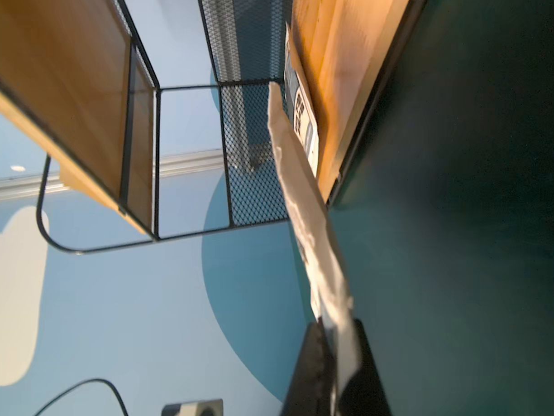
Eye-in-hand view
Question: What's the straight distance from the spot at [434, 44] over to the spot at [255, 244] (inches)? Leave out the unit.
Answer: 26.4

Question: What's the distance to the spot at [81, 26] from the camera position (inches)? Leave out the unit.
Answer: 7.9

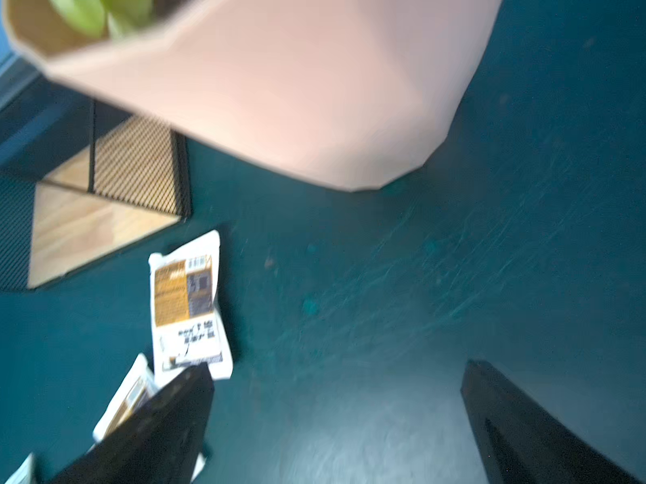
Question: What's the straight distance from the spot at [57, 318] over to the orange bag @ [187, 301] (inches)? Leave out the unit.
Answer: 9.7

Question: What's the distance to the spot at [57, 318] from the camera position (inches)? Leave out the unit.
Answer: 14.7

